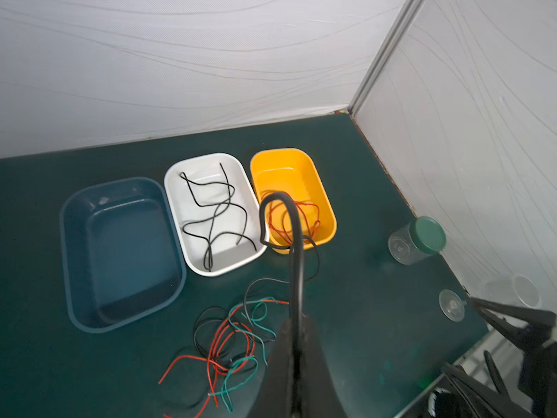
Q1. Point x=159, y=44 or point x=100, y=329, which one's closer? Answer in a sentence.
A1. Out of point x=100, y=329 and point x=159, y=44, closest to the camera is point x=100, y=329.

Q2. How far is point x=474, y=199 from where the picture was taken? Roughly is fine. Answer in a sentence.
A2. Point x=474, y=199 sits 0.57 m from the camera.

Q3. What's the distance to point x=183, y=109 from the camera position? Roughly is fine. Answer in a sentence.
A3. In this image, the depth of point x=183, y=109 is roughly 0.59 m.

